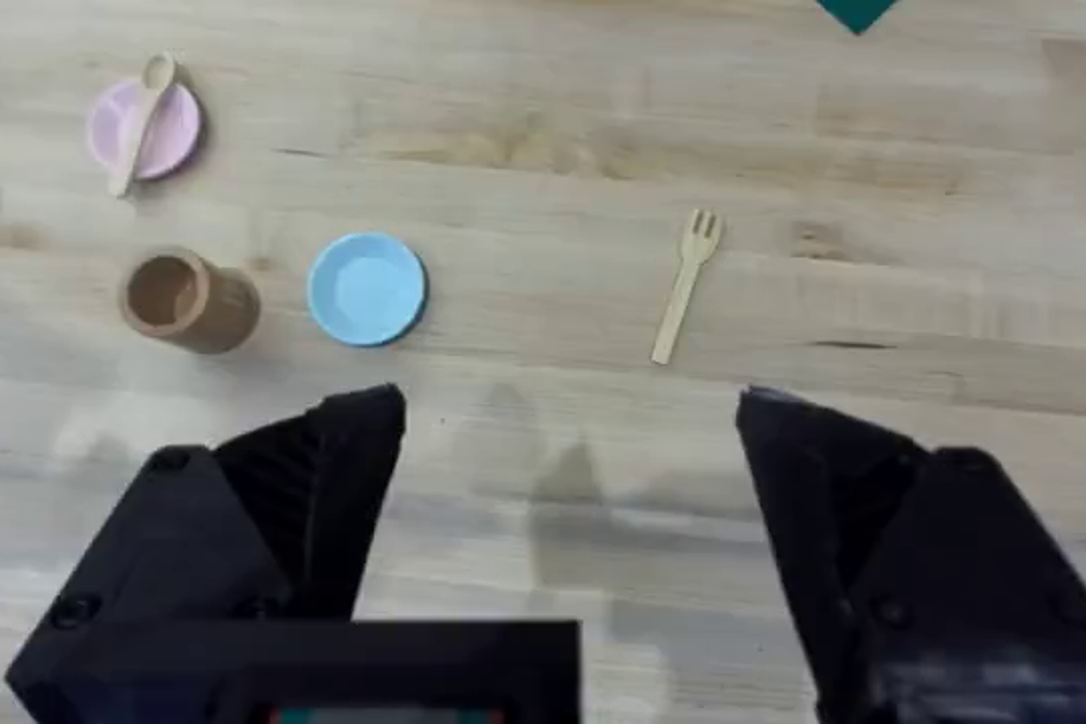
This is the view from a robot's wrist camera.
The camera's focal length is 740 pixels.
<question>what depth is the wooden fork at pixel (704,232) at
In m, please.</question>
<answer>0.503 metres</answer>
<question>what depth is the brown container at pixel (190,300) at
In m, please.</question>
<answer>0.481 metres</answer>
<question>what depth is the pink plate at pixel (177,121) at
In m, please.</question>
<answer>0.522 metres</answer>
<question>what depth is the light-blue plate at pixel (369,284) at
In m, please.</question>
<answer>0.500 metres</answer>
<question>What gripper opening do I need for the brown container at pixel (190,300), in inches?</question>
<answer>2.1 inches</answer>
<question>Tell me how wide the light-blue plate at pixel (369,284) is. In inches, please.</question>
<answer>3.1 inches</answer>
